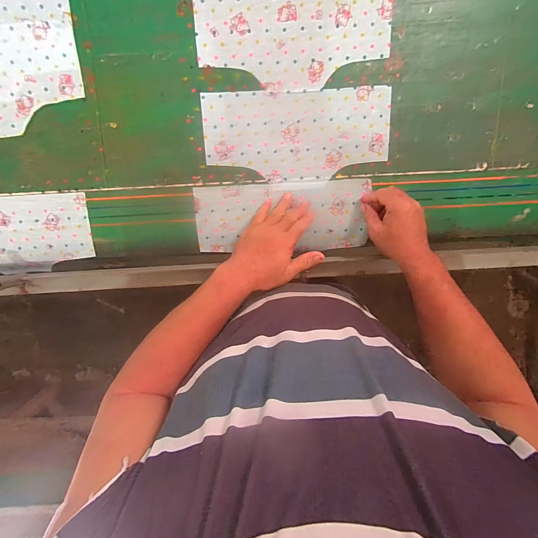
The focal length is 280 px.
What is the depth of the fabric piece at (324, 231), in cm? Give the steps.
Endpoints: (196, 223), (361, 214)
Physical span: about 30.9 cm
Span in pixels = sqrt((361 - 196)^2 + (223 - 214)^2) = 165 px
Depth = focal length * physical span / span in pixels = 280 * 30.9 / 165 = 52.4 cm
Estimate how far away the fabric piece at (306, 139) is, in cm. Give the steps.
Endpoints: (203, 139), (389, 130)
Physical span: about 32.7 cm
Span in pixels = sqrt((389 - 203)^2 + (139 - 130)^2) = 186 px
Depth = focal length * physical span / span in pixels = 280 * 32.7 / 186 = 49.2 cm
